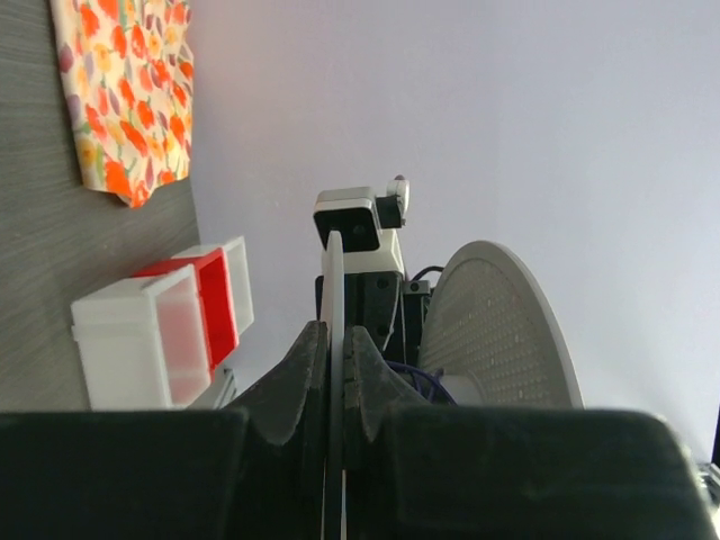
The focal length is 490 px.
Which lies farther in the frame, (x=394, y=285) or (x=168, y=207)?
(x=168, y=207)

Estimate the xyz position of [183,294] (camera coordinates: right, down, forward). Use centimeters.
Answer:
(-19.2, 2.6, 52.1)

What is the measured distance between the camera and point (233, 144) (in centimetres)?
78.5

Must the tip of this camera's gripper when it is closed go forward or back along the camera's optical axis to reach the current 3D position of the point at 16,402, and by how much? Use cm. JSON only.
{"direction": "forward", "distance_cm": 19.6}

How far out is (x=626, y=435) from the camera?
0.03m

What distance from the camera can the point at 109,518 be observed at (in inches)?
1.11

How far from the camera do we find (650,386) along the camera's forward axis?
93.8 cm

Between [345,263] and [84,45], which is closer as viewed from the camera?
[345,263]

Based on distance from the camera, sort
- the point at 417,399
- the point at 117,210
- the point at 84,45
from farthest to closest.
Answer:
the point at 117,210
the point at 84,45
the point at 417,399

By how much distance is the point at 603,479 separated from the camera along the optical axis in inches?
1.22

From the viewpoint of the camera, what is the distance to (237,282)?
29.90 inches

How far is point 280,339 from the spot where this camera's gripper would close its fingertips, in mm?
764

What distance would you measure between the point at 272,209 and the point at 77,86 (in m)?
0.41

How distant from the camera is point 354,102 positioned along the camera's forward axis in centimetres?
77.2

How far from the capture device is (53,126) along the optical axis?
415 millimetres

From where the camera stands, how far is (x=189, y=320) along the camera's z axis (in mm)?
527

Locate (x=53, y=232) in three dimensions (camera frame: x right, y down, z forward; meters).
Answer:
(-0.263, -0.032, 0.404)

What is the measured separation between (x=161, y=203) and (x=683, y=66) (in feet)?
2.66

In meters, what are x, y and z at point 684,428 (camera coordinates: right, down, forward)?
(0.636, 0.310, 0.968)

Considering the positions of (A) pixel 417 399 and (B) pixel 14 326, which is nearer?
(A) pixel 417 399

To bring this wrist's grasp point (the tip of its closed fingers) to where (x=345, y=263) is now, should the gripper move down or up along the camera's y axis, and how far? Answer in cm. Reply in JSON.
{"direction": "up", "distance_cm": 2.3}

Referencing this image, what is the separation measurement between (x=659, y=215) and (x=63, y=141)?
878 mm

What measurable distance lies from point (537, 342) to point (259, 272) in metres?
0.74

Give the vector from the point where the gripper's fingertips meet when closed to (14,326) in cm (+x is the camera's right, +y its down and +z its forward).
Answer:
(-25.0, 2.4, 20.0)

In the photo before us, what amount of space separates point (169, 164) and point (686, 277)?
87.5cm

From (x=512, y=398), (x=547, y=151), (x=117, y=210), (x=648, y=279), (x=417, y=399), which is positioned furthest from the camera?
(x=648, y=279)

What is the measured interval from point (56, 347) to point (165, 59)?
42.5 centimetres
